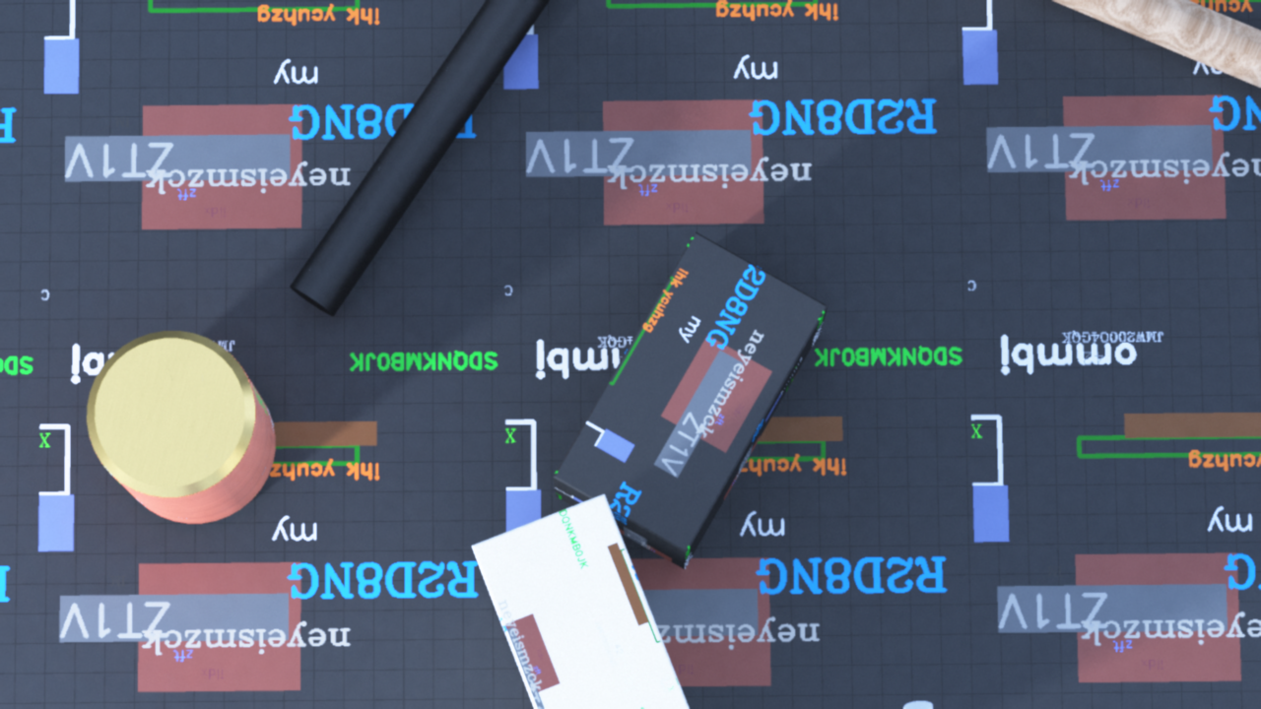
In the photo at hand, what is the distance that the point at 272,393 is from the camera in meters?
1.90

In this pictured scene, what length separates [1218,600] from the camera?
6.170ft

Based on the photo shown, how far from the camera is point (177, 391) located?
1.78 m

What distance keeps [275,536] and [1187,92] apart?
475mm

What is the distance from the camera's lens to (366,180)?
1.89m

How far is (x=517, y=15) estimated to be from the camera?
189.9 centimetres

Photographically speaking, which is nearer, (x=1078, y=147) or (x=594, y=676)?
(x=594, y=676)

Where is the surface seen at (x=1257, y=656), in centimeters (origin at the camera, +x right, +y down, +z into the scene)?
(28.9, 13.9, 187.7)

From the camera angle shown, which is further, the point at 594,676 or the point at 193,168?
the point at 193,168

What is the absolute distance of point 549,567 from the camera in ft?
5.50

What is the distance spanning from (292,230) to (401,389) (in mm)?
91

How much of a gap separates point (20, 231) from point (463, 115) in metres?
0.21

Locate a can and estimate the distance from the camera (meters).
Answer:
[181, 426], 1.782 meters

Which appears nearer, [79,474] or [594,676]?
[594,676]

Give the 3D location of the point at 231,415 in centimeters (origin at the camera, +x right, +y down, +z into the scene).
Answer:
(-17.5, 2.7, 178.3)

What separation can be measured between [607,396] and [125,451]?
0.21 meters

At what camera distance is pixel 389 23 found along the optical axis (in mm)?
1923

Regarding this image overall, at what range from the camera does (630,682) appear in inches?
65.75
